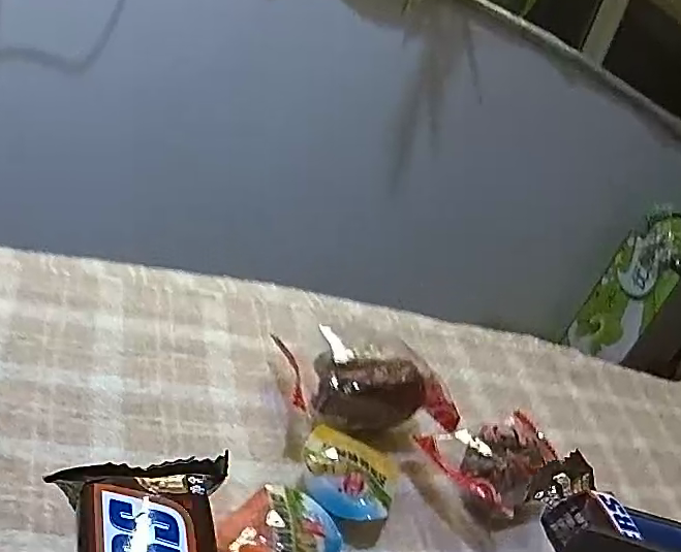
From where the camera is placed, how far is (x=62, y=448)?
197 mm

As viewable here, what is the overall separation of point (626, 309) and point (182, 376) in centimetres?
86.8

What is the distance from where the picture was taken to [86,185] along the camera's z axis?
2.258ft

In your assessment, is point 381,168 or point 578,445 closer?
point 578,445

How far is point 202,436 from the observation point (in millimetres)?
229

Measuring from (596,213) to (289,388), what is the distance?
2.645 ft

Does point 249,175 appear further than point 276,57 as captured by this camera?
Yes

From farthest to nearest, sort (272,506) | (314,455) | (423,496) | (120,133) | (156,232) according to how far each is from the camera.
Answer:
(156,232) → (120,133) → (423,496) → (314,455) → (272,506)

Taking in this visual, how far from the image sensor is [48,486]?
0.18 metres

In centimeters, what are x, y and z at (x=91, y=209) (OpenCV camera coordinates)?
(-28.6, -8.5, 70.8)

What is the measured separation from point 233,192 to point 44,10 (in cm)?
30.5

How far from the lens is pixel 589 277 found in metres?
1.01

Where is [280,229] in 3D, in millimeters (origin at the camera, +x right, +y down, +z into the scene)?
(-74, -58, 803)

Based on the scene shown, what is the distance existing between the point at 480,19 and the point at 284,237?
0.38 metres

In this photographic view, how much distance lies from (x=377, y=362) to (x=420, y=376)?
0.069ft

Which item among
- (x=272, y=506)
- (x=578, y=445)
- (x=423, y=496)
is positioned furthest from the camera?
(x=578, y=445)

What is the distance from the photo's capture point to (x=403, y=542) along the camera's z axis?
229 millimetres

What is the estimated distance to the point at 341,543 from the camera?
0.20 metres

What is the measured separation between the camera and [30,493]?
17.5 centimetres

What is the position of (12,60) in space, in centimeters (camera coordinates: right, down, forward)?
(-32.0, -24.6, 58.3)

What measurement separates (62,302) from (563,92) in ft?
2.46

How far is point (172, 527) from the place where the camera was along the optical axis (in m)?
0.11

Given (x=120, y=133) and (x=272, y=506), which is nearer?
(x=272, y=506)
